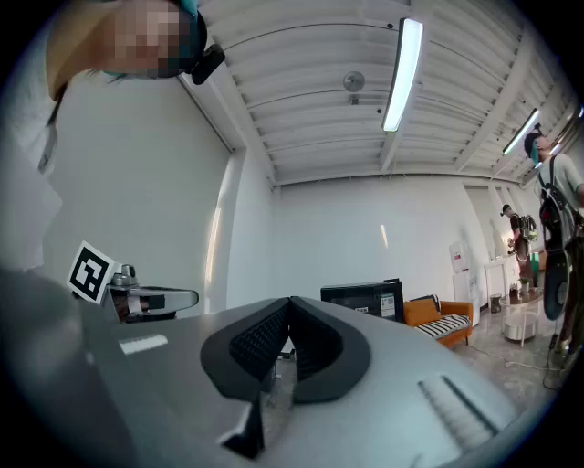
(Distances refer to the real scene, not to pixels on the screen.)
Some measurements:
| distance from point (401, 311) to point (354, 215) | 182.2 cm |
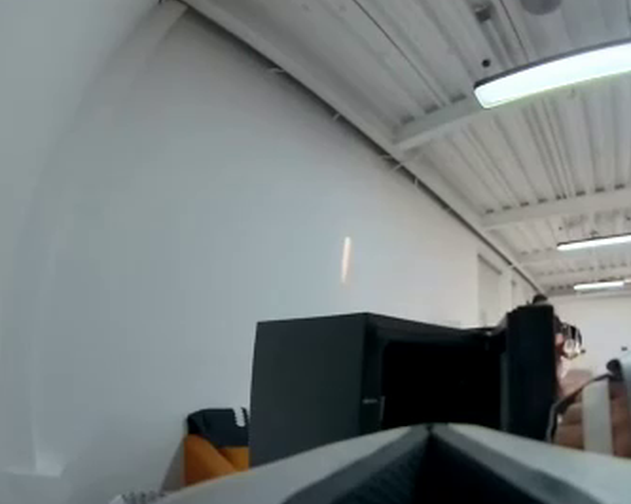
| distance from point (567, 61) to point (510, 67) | 58.3 cm |
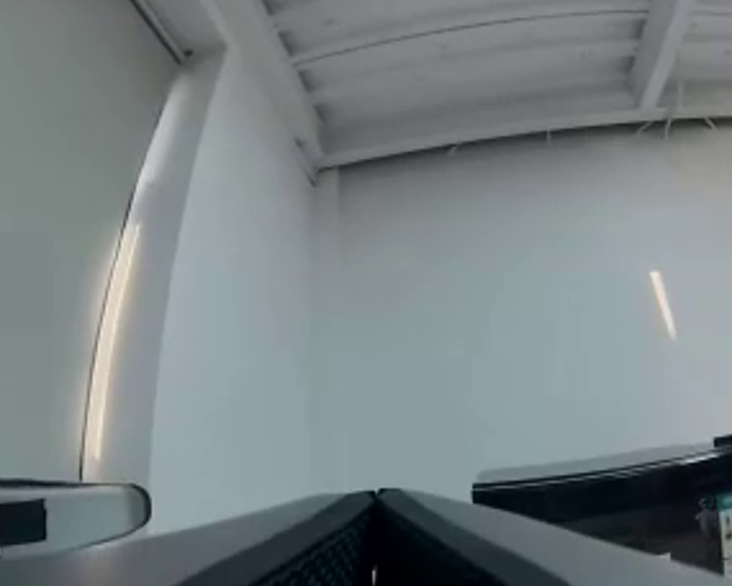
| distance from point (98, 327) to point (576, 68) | 257.8 cm |
